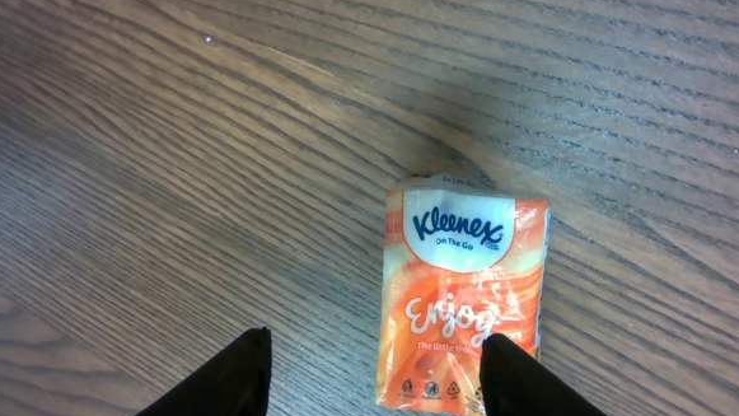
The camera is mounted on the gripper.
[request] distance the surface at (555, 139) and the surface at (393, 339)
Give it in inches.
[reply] approx. 3.5 in
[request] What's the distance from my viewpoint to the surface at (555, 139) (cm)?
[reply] approx. 14.3 cm
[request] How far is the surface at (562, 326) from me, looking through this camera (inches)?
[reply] approx. 5.9 in
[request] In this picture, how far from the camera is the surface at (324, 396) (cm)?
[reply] approx. 17.4 cm
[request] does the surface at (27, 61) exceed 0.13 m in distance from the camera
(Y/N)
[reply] Y
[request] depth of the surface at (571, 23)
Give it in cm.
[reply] approx. 13.8 cm
